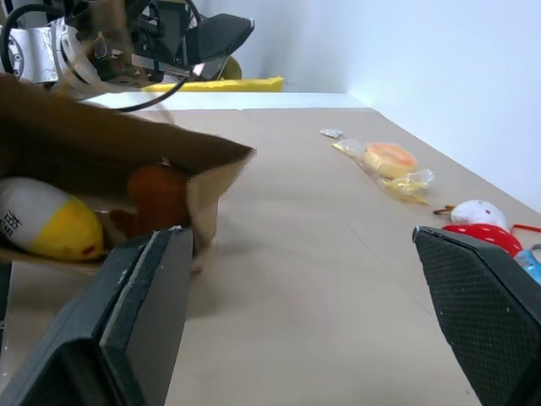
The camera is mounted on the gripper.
The wrapped snack near x=390, y=161 sits 56.5 centimetres from the camera.
The Euclidean distance from the point at x=21, y=210 to the wrapped snack near x=390, y=161 measures 50.8 centimetres.
Of the point at x=98, y=253 and the point at x=245, y=248, nearest the camera position is the point at x=98, y=253.
By my estimate, the point at x=387, y=146 is 60.3 centimetres from the camera.
The point at x=144, y=172 sits 26.1 centimetres from the camera.
